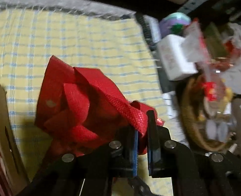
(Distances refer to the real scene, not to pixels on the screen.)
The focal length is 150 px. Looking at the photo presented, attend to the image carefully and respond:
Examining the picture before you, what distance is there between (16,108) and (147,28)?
559 millimetres

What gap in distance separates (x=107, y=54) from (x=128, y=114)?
1.251 ft

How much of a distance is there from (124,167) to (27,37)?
1.360 feet

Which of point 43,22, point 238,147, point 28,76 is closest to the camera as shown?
point 28,76

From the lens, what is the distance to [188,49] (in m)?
0.50

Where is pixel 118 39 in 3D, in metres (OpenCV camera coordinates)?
(-0.011, -0.197, 0.493)

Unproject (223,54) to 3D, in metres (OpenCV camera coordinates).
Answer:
(0.424, -0.172, 0.506)

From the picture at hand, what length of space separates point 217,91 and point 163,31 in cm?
35.6

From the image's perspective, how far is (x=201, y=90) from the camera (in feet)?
1.74

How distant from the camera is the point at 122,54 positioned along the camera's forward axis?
482 mm

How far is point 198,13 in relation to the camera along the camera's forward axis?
1846mm

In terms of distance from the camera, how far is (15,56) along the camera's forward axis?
0.31 metres

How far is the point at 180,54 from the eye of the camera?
511 millimetres

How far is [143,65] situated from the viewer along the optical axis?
517mm

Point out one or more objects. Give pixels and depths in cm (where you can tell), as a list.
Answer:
- yellow checked cloth (68,40): 39.9 cm
- white tissue box (174,60): 51.2 cm
- red gift bag (74,99)

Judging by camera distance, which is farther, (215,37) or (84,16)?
(215,37)

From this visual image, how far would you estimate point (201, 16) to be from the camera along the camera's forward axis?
1932mm

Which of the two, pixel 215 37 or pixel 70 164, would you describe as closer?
pixel 70 164
